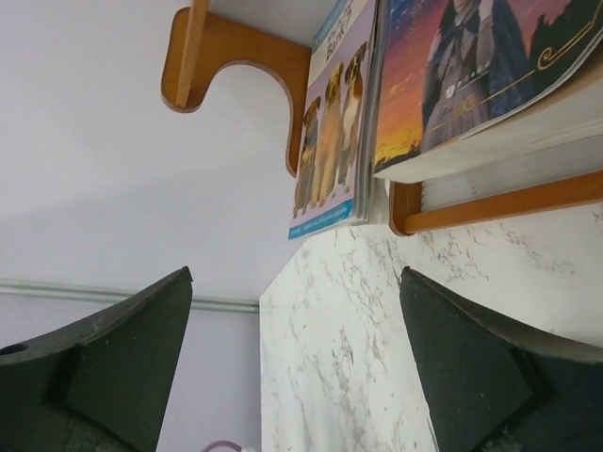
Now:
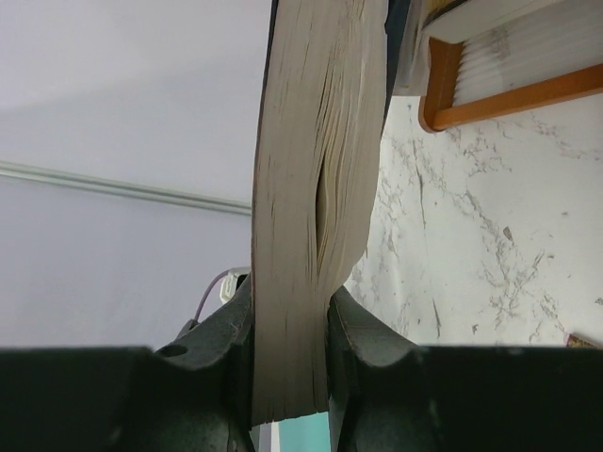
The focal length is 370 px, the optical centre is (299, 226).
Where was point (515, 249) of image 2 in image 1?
hidden
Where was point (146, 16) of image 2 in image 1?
[116, 137]
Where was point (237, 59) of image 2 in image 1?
[208, 169]
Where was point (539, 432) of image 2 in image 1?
on the gripper
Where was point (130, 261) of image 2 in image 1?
hidden
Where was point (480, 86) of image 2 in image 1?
[445, 191]
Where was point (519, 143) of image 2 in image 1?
[492, 251]
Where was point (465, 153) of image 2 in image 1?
[440, 257]
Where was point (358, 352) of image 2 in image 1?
on the gripper
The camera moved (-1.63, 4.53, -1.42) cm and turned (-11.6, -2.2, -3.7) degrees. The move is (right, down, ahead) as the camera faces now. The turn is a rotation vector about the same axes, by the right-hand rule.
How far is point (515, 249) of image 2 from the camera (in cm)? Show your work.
Match in image 1: hidden, so can't triangulate
Depth ≈ 33.7 cm
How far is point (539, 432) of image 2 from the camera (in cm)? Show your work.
Match in image 1: it moves with the camera, so can't triangulate
Depth ≈ 3.0 cm
